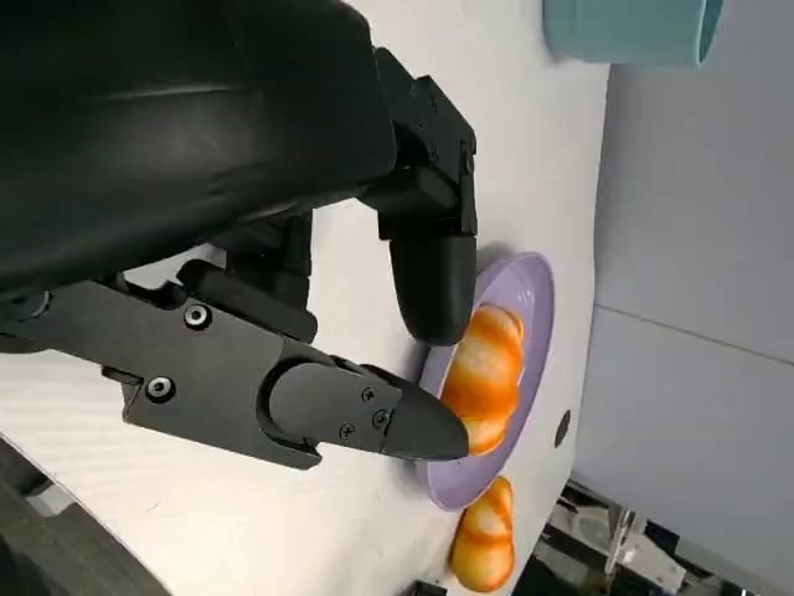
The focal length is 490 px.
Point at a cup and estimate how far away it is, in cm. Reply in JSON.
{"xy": [627, 27], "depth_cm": 28.7}
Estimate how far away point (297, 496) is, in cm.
24.4
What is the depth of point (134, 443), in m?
0.165
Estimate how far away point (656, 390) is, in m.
0.636
